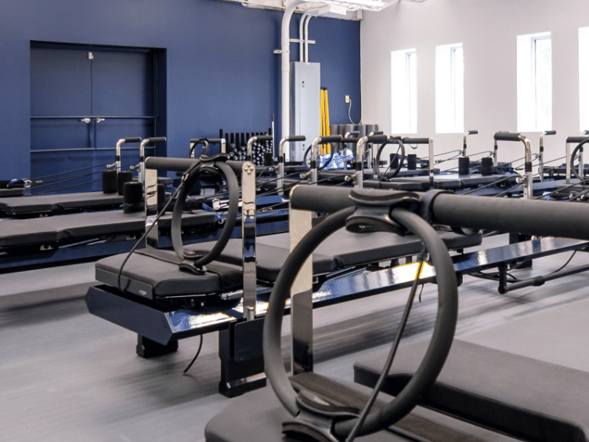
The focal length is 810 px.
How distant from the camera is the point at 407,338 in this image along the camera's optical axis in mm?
4031

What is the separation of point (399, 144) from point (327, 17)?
9.03 metres

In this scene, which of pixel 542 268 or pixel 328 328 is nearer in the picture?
pixel 328 328

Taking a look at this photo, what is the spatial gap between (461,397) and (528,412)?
0.19 m

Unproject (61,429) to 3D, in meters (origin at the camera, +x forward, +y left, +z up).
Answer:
(3.00, 0.83, -0.75)

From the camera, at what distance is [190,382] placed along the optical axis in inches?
139

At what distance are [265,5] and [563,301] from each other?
11698 millimetres

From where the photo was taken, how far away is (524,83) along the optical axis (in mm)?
14514

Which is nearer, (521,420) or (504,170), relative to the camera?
(521,420)

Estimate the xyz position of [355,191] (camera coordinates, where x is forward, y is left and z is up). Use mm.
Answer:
(1460, -113, 52)

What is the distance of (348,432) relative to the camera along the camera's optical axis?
1403 mm

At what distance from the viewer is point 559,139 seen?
45.9 feet

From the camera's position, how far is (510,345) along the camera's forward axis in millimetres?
2151

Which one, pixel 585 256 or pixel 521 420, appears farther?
pixel 585 256

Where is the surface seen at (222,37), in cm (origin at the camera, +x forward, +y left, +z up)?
(1504, 126, 328)

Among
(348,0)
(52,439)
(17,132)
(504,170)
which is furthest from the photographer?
(348,0)

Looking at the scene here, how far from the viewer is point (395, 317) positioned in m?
4.64

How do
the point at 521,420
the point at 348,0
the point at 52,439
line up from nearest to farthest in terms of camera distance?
the point at 521,420 → the point at 52,439 → the point at 348,0

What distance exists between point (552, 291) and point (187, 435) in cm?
317

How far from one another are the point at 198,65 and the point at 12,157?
3749 mm

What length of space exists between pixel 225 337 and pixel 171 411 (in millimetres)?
362

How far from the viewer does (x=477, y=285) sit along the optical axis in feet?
18.4

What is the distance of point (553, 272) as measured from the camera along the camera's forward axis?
5.77 m
